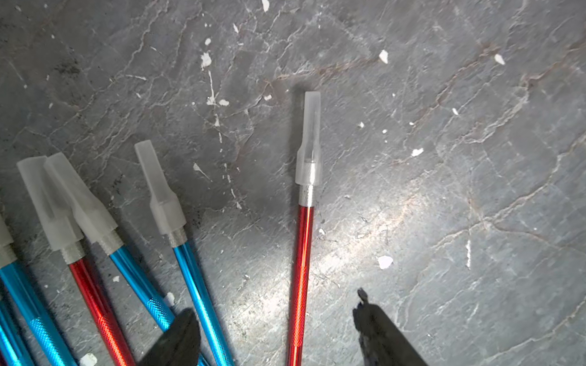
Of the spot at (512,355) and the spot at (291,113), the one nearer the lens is the spot at (291,113).
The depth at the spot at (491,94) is 145 mm.
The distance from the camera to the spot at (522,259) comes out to 162 mm.
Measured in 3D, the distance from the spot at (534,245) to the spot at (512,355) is 59 mm.
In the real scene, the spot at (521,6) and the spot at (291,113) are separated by 121 mm, point to point.
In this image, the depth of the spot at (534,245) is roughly 161 mm.
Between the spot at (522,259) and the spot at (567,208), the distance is 34 mm.
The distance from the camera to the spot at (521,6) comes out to 140 mm.
